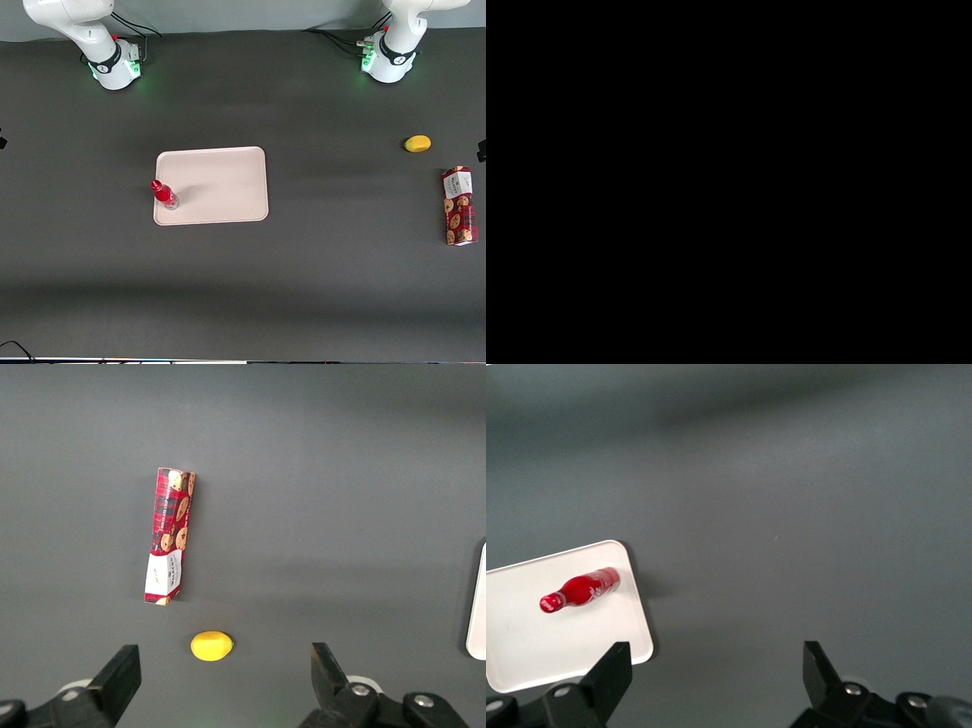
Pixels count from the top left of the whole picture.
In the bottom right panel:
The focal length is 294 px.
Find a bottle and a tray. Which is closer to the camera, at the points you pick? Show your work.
Bottle: pixel (581, 590), depth ≈ 47.5 cm
Tray: pixel (532, 645), depth ≈ 62.3 cm
Compare the depths: 47.5 < 62.3
Closer: bottle
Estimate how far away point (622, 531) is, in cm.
59.6
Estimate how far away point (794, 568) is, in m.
0.588
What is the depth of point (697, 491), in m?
0.583
